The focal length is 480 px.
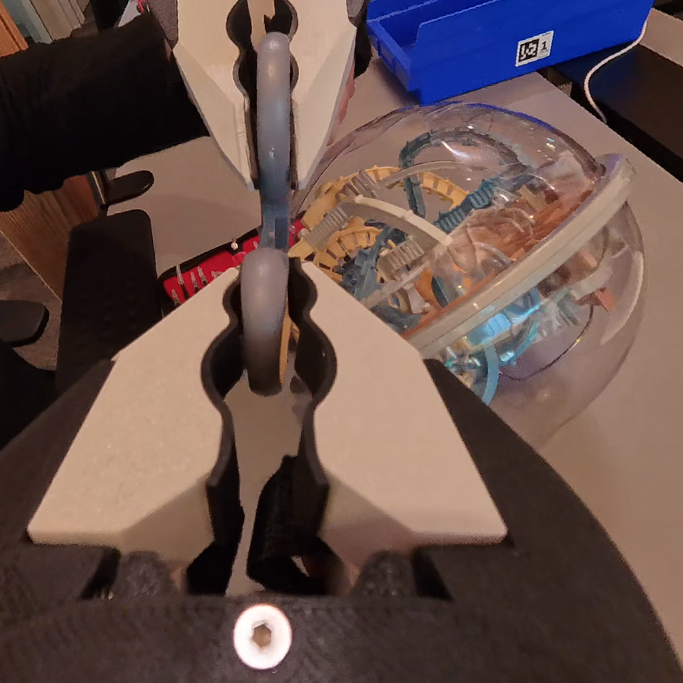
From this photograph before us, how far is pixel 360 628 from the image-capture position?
54 millimetres

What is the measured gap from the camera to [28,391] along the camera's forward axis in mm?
340

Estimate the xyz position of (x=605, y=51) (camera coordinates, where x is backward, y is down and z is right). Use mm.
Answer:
(-616, -360, 310)

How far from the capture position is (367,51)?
8.28 inches

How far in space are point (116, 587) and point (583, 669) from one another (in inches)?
2.10

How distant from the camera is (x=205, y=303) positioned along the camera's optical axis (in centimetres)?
10.6

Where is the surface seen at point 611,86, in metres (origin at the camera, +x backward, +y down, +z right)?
(-0.569, -0.290, 0.290)

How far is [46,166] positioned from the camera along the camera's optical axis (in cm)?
37.0

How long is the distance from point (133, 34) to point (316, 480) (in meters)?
0.38

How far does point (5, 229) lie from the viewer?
30.68 inches

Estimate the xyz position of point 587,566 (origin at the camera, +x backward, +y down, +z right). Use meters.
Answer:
(-0.068, 0.028, 0.029)

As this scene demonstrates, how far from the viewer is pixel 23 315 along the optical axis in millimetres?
608

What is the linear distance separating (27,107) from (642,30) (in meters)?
0.69

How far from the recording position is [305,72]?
0.15 meters

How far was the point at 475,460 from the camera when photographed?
0.260 ft
